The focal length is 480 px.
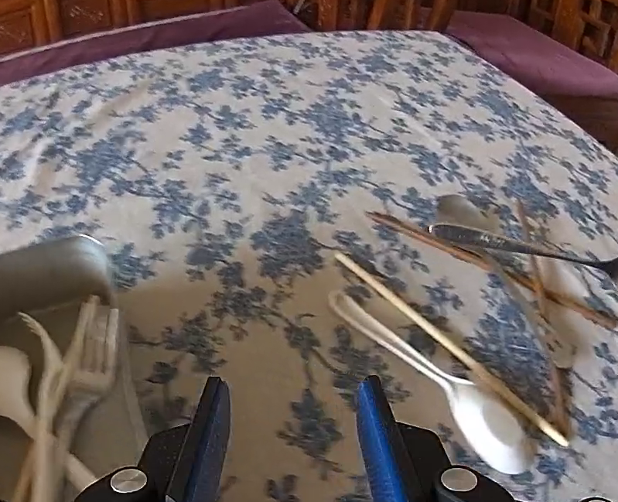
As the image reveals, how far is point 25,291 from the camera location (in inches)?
10.26

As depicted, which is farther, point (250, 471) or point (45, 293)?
point (45, 293)

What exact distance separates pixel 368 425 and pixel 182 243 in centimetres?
25.6

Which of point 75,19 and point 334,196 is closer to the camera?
point 334,196

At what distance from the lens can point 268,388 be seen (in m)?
0.253

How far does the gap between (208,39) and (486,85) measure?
0.645 m

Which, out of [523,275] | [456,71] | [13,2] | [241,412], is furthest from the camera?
[13,2]

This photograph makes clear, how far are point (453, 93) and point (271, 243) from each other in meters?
0.362

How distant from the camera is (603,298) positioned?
31.5cm

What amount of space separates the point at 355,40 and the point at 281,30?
412 millimetres

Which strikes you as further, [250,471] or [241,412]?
[241,412]

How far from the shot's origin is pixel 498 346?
28.1cm

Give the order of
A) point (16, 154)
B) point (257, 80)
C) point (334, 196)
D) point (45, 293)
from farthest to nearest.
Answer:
point (257, 80) → point (16, 154) → point (334, 196) → point (45, 293)

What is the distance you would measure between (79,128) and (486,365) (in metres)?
0.446

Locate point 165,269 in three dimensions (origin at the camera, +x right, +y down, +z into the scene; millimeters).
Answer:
(-98, 12, 315)

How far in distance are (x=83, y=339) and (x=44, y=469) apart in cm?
8.7

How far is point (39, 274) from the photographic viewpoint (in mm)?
259

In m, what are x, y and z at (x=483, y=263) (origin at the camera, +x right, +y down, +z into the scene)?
(0.127, 0.008, 0.332)

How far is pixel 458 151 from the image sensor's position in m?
0.451

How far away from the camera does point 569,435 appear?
0.234m

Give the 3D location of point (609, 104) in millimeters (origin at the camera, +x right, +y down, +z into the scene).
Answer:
(808, -400, 1051)

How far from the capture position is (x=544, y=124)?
523 millimetres

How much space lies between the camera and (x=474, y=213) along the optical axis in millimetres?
359
